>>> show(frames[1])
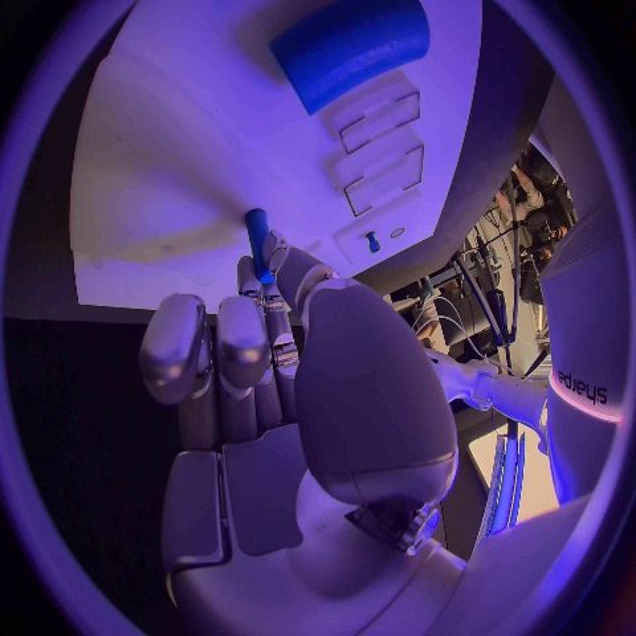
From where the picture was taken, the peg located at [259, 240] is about 11.4 cm away.
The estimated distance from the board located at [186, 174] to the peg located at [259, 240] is 6.2 cm.
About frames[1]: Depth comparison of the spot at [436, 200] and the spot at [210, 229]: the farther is the spot at [436, 200].
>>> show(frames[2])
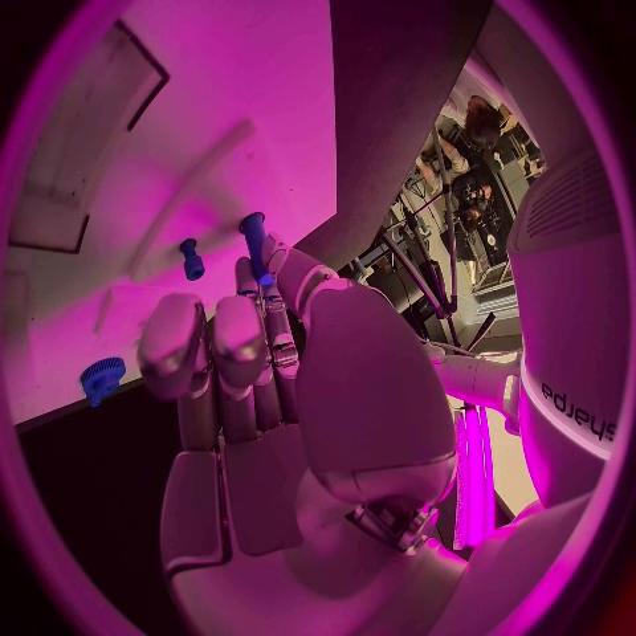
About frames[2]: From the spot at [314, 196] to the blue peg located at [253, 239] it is 8.0 cm.
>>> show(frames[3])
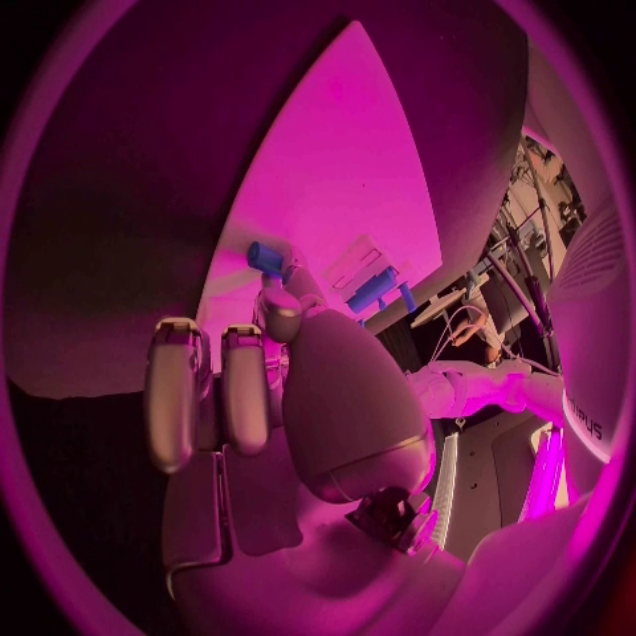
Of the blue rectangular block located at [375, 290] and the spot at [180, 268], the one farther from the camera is the blue rectangular block located at [375, 290].
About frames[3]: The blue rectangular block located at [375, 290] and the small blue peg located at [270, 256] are 12.2 cm apart.
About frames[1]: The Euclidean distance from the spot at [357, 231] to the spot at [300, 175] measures 10.7 cm.
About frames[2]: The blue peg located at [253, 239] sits 11.6 cm from the camera.
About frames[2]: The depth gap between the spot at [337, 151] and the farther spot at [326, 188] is 3.5 cm.
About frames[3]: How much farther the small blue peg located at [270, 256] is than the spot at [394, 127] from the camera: 4.2 cm.
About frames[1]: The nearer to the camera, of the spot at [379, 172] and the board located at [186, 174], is the board located at [186, 174].
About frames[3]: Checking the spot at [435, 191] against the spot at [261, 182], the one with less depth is the spot at [261, 182].
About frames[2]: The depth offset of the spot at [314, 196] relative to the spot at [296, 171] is 4.4 cm.
